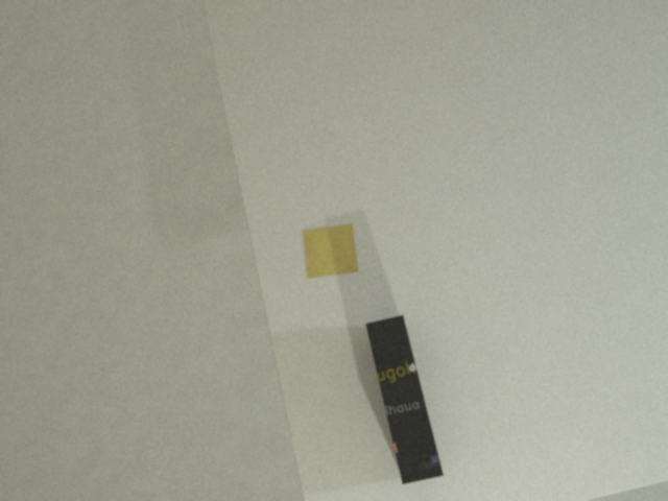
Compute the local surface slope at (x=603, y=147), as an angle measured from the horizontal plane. 0°.
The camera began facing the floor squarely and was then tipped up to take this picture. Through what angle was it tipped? 18°.
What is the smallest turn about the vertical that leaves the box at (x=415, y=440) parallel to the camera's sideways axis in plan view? 78°.
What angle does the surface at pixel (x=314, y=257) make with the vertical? 90°.
